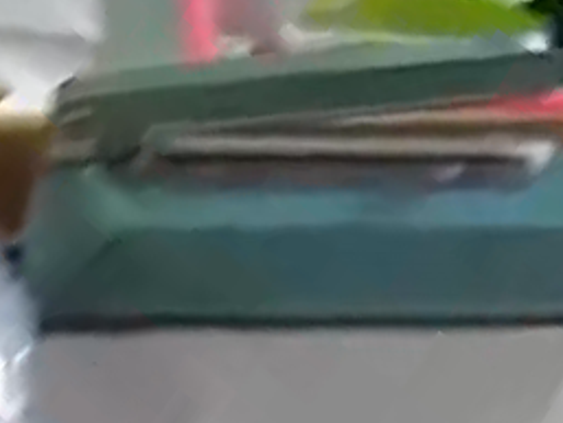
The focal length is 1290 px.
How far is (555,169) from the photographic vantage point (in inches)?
26.44

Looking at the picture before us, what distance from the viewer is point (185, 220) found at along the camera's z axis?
2.133 ft

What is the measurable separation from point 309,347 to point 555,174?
15.5 centimetres

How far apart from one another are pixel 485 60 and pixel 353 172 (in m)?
0.086

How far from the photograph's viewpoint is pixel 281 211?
65.7 centimetres

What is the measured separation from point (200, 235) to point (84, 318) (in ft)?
0.235

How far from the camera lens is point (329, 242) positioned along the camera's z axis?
0.663m

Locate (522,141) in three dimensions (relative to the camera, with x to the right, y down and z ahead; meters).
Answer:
(0.123, -0.036, 0.666)

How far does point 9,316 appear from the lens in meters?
0.601

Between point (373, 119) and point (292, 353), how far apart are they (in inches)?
5.02

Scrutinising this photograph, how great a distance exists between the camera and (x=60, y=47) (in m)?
1.486

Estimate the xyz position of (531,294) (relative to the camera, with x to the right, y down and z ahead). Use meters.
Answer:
(0.130, 0.043, 0.680)

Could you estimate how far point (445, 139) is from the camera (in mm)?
658

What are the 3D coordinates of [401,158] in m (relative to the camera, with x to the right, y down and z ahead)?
(0.061, -0.027, 0.660)

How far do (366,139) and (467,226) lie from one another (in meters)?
0.069

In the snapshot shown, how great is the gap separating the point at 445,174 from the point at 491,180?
24 millimetres

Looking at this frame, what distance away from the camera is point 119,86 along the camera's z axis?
0.636m

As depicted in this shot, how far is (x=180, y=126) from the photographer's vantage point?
2.100ft
